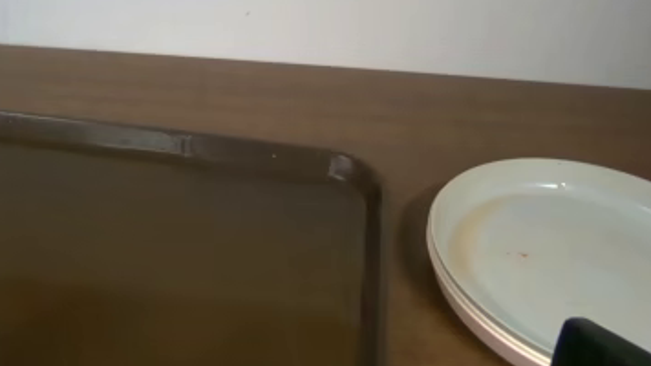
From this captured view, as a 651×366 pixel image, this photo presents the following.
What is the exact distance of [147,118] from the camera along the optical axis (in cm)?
50.3

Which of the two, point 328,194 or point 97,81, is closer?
point 328,194

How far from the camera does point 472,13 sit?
59.4 centimetres

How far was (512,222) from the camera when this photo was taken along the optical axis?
40.8 cm

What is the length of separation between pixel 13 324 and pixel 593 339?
30.0cm

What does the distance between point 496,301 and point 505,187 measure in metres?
0.105

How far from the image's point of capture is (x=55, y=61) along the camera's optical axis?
1.928ft

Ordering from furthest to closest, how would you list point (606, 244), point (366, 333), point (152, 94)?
1. point (152, 94)
2. point (606, 244)
3. point (366, 333)

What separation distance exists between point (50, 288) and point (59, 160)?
0.455ft

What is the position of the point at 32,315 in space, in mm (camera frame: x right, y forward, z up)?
(-159, 313, -72)

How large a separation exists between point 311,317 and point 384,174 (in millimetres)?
159

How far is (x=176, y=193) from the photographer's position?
16.39 inches

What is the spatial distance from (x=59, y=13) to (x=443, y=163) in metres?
0.426

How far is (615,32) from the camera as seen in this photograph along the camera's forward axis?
0.601 m

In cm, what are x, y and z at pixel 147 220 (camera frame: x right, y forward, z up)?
(-11.9, 38.8, -2.5)

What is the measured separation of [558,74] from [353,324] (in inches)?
16.43

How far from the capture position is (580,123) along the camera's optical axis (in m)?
0.559

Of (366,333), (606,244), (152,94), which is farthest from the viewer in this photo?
(152,94)

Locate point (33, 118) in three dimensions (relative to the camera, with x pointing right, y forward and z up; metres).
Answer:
(-0.239, 0.461, 0.052)

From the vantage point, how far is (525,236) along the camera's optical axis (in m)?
0.397

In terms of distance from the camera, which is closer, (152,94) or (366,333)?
(366,333)

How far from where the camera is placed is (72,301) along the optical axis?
0.324 metres
